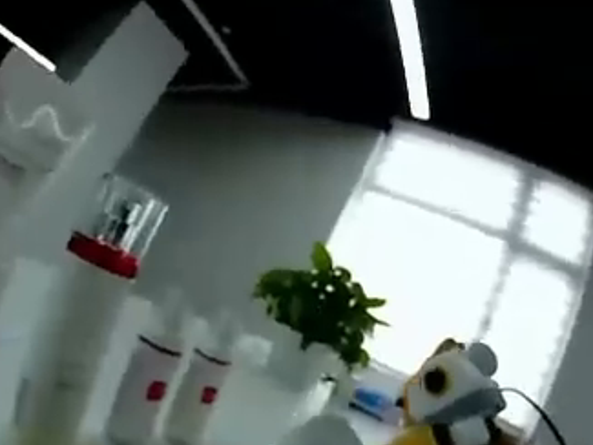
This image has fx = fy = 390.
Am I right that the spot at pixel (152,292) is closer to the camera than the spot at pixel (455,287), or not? No
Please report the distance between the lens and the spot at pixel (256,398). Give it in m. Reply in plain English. Maybe 0.58 m.
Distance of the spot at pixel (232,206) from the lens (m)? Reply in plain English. The spot at pixel (232,206) sits about 3.12 m away.
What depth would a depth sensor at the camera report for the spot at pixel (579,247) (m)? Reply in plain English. Around 2.20 m.
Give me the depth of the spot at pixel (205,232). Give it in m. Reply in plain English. I'd say 3.09 m.
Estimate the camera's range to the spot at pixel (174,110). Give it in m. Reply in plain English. Maybe 3.92 m.
